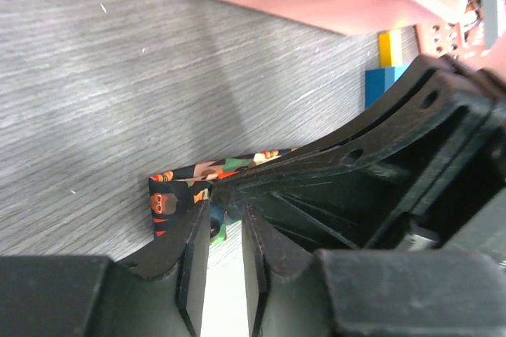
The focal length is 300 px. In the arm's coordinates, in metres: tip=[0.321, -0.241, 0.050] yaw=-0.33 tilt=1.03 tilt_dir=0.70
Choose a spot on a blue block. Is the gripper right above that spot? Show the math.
Blue block: pixel (381, 77)
Going straight down, the gripper lands at: (183, 198)
Gap right in the picture: about 0.217 m
Gap up in the picture: about 0.102 m
Picture right, in the arm's axes = (cos(yaw), sin(yaw)) = (cos(-0.33), sin(-0.33)) = (0.946, -0.324)
Picture up, in the arm's axes = (-sin(yaw), cos(yaw)) = (0.324, 0.946)
Move = gap right * picture right + gap up * picture up = 0.217 * (0.946, -0.324) + 0.102 * (0.324, 0.946) = (0.238, 0.026) m
Target = tip + move = (0.321, -0.241) + (0.238, 0.026) = (0.559, -0.215) m
Distance to move = sqrt(0.238^2 + 0.026^2) = 0.239 m
Lined up (within 0.02 m)? 0.239 >= 0.02, so no
